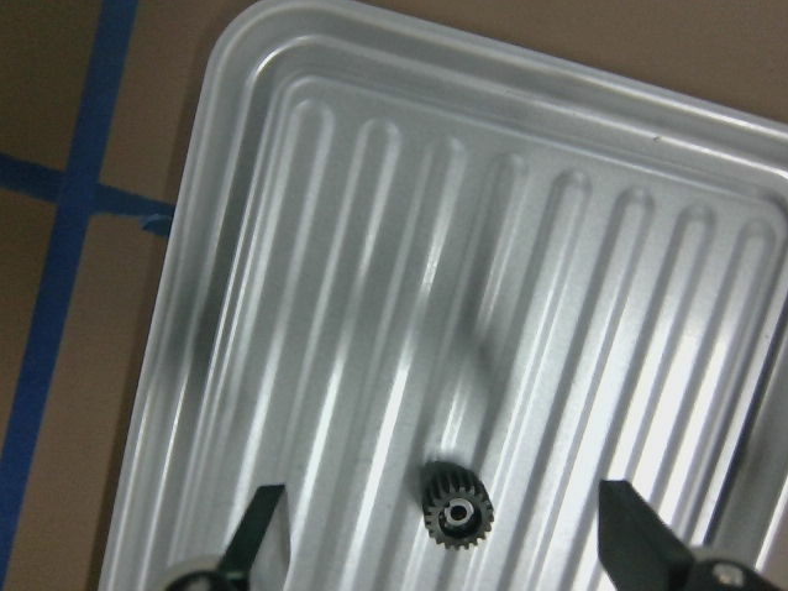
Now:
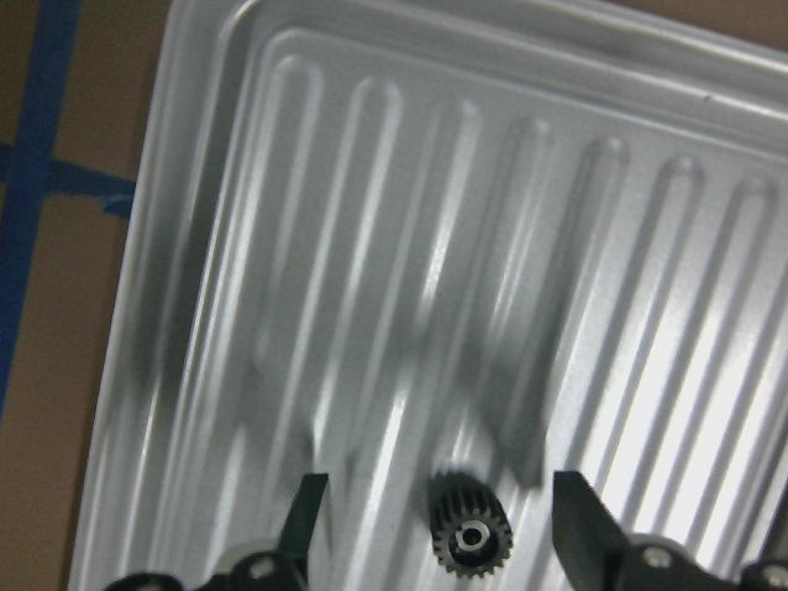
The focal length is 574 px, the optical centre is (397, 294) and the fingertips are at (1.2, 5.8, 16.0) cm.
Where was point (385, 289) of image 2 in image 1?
[385, 298]
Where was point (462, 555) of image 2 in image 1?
[450, 529]
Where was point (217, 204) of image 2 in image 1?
[242, 224]
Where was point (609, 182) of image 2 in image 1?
[574, 208]
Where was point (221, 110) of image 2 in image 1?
[247, 145]
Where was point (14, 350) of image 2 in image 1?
[58, 350]
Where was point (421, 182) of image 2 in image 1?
[416, 207]
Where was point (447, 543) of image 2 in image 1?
[437, 518]
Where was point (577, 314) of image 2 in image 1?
[548, 320]
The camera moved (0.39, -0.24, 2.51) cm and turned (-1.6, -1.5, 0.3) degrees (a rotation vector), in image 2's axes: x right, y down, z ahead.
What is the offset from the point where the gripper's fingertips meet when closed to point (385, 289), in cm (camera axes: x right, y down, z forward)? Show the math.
In image 1: (385, 298)
Lens distortion: small
With the camera's turn undone = (385, 298) rotated by (1.6, 1.5, -0.3) degrees = (400, 282)
Disparity in x = 400 − 385 = 15 px
Pixels from centre = 400 − 397 = 3 px
Depth = (focal length × move right − pixels from centre × move ahead) ÷ disparity = (574 × 0.39 − 3 × 2.51) ÷ 15 = (223.86 − 7.53) ÷ 15 = 216.33 ÷ 15 = 14.4 cm
Right of the camera = (x − centre x) × depth ÷ focal length = (385 − 397) × 14.4 ÷ 574 = -0.3 cm
Down from the camera = (y − centre y) × depth ÷ focal length = (289 − 294) × 14.4 ÷ 574 = -0.1 cm
From the fingertips = (right, down, depth) − fingertips = (-0.3, -0.1, 14.4) − (1.2, 5.8, 16.0) = (-1.5, -5.9, -1.6) cm
Between the fingers? no
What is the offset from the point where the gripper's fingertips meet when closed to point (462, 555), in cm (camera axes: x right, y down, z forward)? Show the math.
In image 1: (450, 529)
Lens distortion: small
With the camera's turn undone = (450, 529) rotated by (1.6, 1.5, -0.3) degrees = (466, 511)
Disparity in y = 511 − 555 = -44 px
Pixels from centre = 511 − 294 = 217 px
Depth = (focal length × move down − pixels from centre × move ahead) ÷ disparity = (574 × (-0.24) − 217 × 2.51) ÷ (-44) = (-137.76 − 544.67) ÷ (-44) = -682.43 ÷ (-44) = 15.5 cm
Right of the camera = (x − centre x) × depth ÷ focal length = (462 − 397) × 15.5 ÷ 574 = 1.8 cm
Down from the camera = (y − centre y) × depth ÷ focal length = (555 − 294) × 15.5 ÷ 574 = 7.0 cm
From the fingertips = (right, down, depth) − fingertips = (1.8, 7.0, 15.5) − (1.2, 5.8, 16.0) = (0.6, 1.2, -0.5) cm
Between the fingers? maybe
